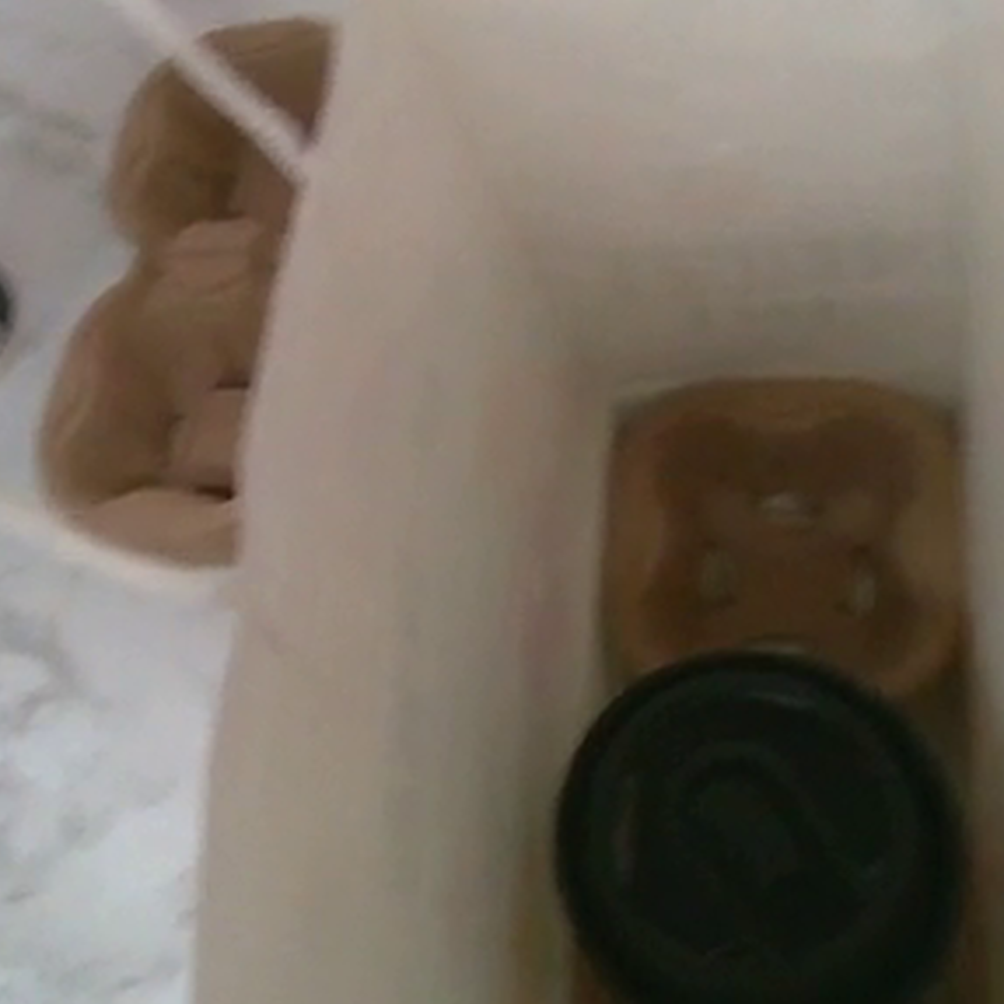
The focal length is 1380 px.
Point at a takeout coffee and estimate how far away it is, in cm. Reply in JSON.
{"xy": [760, 851], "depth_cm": 28.8}
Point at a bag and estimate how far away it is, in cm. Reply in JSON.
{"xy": [358, 599], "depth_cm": 25.0}
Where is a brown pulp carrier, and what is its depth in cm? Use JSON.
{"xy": [781, 529], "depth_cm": 45.2}
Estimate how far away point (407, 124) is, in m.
0.284
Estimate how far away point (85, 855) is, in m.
0.479
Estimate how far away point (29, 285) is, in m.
0.613
